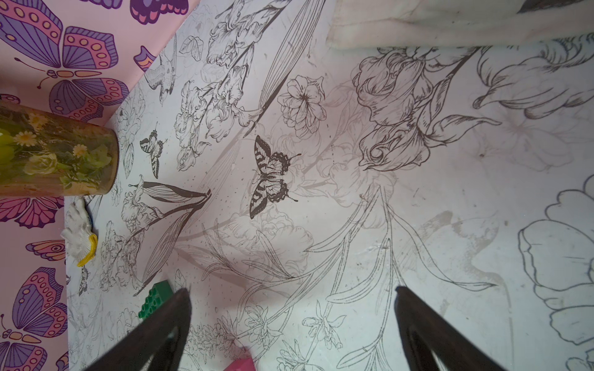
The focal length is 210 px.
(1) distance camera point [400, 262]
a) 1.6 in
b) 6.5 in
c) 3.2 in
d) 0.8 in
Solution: b
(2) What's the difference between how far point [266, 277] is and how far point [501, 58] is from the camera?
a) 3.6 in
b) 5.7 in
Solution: a
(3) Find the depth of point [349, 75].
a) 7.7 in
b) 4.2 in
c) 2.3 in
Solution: a
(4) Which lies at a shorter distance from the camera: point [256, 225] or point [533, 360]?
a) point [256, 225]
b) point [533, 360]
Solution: b
